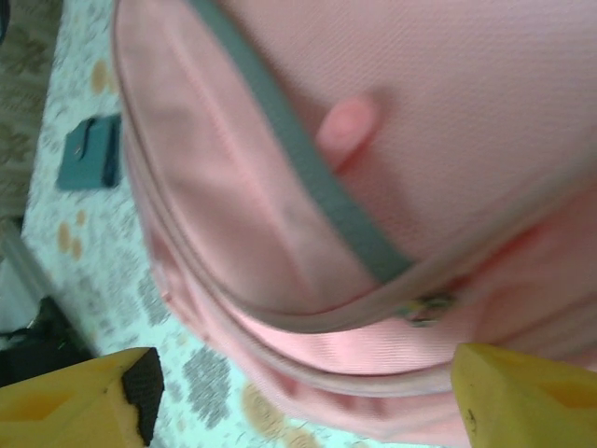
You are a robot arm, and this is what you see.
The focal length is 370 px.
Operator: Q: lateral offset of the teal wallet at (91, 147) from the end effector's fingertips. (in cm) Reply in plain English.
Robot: In the left-right direction, the teal wallet at (91, 147) is displaced from the claw by 21.9 cm to the left.
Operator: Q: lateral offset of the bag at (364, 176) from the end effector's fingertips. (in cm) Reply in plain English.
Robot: In the left-right direction, the bag at (364, 176) is displaced from the claw by 1.6 cm to the right.
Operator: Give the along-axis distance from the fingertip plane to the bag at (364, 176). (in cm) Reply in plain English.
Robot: In the pointing direction, the distance still to close between the jaws and the bag at (364, 176) is 2.6 cm.
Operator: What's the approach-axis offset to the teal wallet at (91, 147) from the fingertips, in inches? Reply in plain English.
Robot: Projected onto the approach axis, the distance from the fingertips to the teal wallet at (91, 147) comes to 12.2 in.
